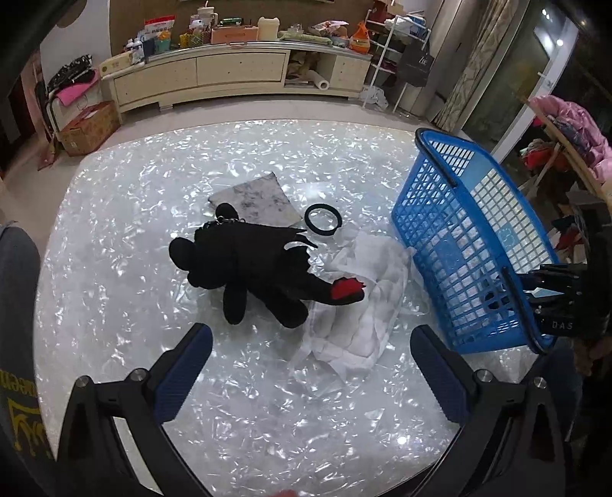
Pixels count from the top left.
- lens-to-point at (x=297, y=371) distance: 199 mm
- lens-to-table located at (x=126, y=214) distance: 238 mm
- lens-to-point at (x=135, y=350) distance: 171 mm
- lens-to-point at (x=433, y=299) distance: 251 mm
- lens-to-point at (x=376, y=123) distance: 1387 mm
